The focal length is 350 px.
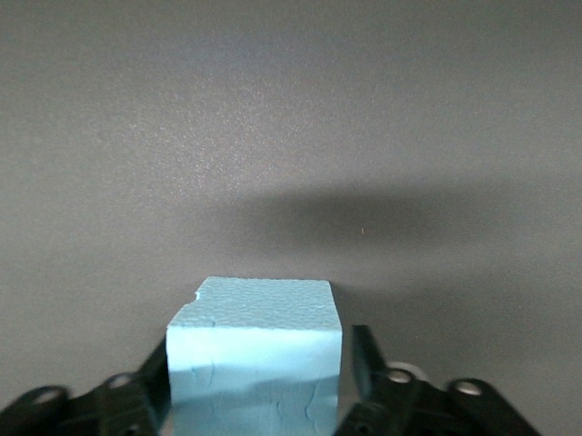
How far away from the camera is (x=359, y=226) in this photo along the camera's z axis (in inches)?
6.45

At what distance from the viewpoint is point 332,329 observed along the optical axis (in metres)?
0.111

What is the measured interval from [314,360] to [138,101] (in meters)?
0.134

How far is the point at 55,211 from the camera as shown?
0.164 m

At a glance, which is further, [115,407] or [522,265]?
[522,265]

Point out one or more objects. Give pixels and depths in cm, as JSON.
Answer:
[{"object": "blue block", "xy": [255, 355], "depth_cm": 11.1}]

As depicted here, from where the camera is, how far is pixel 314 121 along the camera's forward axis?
159mm

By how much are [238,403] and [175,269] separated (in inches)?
2.96

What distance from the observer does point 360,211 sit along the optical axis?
16.3 centimetres

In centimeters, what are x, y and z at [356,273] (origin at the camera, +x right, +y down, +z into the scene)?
(2.9, 2.5, 16.6)

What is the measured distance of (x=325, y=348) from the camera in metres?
0.110

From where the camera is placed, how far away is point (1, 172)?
0.534 feet

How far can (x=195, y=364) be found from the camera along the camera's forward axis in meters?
0.112

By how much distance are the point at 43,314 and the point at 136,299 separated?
0.047m

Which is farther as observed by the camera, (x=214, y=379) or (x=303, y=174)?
(x=303, y=174)

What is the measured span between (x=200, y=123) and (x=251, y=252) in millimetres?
63

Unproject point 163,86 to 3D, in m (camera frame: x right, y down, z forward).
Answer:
(-0.059, -0.061, 0.158)
